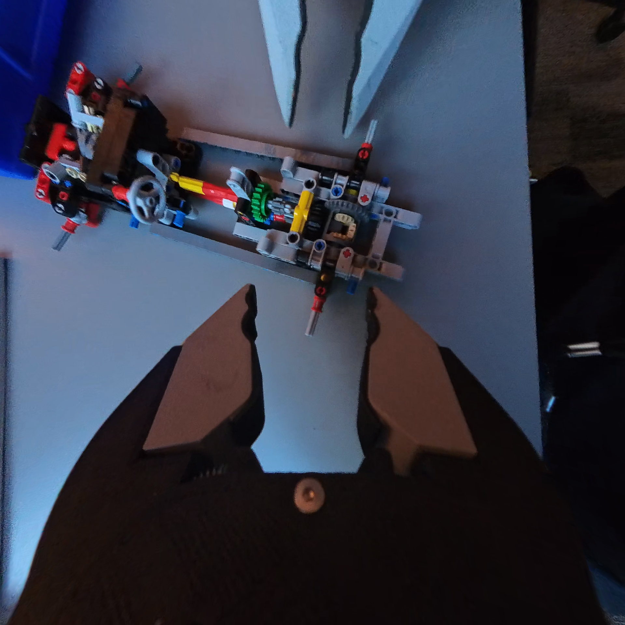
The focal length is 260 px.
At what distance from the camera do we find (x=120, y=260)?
18.5 cm

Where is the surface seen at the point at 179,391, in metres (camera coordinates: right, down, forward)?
(-0.038, 0.022, 0.075)

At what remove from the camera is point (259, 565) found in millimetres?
42

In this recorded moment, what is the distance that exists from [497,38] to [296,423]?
0.28 meters

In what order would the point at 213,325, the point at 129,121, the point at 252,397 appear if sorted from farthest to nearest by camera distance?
the point at 129,121, the point at 213,325, the point at 252,397

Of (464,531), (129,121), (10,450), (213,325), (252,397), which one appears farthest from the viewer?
(10,450)

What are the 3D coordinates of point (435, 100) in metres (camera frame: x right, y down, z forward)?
(0.080, -0.139, 0.172)

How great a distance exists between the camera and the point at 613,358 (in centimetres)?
15.7

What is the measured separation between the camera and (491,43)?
17.0 centimetres

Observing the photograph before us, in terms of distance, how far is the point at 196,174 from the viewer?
18.3cm

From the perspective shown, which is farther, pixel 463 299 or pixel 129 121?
pixel 463 299

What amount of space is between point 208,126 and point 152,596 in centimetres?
23.0

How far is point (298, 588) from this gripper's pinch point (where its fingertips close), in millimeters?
126

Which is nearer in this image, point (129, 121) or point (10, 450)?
point (129, 121)

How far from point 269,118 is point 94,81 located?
10.9cm

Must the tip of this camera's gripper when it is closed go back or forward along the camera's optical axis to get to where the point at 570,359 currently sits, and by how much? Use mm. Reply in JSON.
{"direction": "forward", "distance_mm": 20}

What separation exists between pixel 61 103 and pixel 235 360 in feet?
0.84

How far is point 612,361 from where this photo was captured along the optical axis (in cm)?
15.8

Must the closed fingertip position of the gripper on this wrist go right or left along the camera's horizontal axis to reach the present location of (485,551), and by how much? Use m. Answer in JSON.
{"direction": "right", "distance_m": 0.029}

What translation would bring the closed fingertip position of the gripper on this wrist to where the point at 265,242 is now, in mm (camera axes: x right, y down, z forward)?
(-27, -26, 1)

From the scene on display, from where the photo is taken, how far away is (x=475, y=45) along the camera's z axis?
17.0 cm

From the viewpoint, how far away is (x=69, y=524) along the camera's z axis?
1.93 inches

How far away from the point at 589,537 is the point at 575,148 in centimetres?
111.3

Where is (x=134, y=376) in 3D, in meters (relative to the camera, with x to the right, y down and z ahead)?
(-0.124, 0.044, 0.183)

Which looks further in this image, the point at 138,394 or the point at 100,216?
the point at 100,216

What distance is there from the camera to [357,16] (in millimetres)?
177
